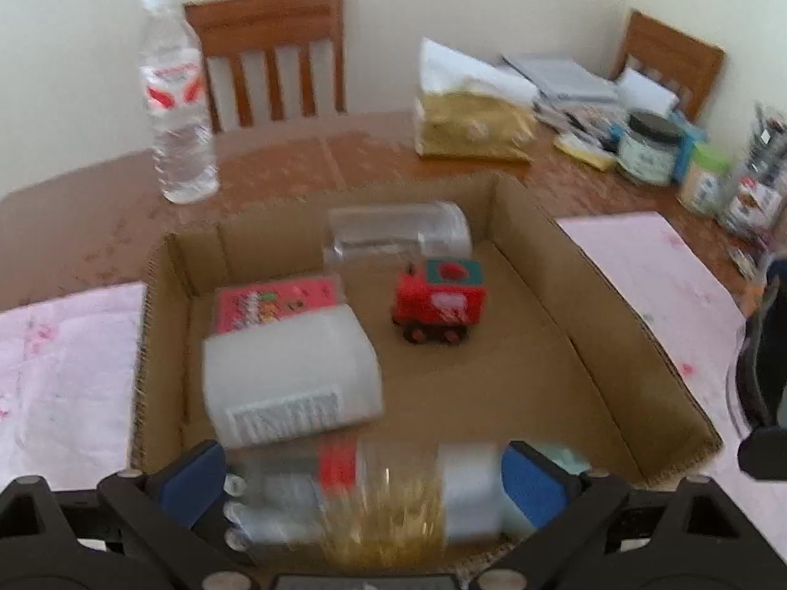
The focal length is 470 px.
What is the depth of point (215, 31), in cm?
89.7
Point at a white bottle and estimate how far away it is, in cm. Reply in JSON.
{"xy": [172, 76], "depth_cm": 34.5}
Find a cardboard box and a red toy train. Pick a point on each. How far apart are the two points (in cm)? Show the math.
Cardboard box: pixel (559, 362), depth ≈ 27.5 cm
Red toy train: pixel (440, 295), depth ≈ 25.9 cm
Difference across the image ≈ 8.9 cm
Depth difference = 27.5 − 25.9 = 1.6 cm
Total distance = √(difference across the image² + depth difference²) = √(8.9² + 1.6²) = 9.0 cm
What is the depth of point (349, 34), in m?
1.040
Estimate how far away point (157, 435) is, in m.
0.201
